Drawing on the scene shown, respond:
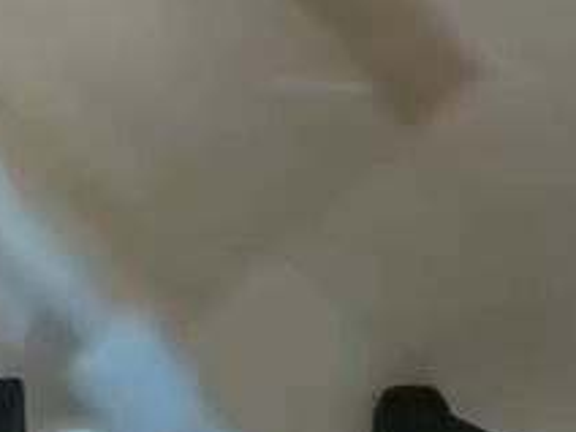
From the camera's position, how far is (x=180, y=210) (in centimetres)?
9.9

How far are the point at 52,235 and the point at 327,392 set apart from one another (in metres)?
0.04

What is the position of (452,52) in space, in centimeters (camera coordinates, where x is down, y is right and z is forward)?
(-1.6, 1.6, 9.3)

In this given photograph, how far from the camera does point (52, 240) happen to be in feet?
0.33

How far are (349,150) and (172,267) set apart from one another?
24 mm

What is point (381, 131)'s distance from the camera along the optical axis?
9.6 centimetres

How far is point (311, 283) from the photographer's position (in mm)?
101

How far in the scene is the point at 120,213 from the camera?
10.0 cm

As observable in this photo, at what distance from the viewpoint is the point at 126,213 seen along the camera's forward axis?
3.92 inches

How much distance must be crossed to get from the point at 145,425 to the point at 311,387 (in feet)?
0.07

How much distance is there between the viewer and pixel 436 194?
9.8 cm

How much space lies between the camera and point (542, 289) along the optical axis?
10.0 centimetres

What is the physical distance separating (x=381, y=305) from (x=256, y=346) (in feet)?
0.05

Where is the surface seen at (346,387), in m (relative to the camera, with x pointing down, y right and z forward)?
(0.020, 0.006, 0.105)

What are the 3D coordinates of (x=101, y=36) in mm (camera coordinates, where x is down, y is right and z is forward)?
(-19, -20, 94)

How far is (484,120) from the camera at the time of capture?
95 millimetres

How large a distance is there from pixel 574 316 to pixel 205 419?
4.3cm

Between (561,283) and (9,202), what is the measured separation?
2.42 inches
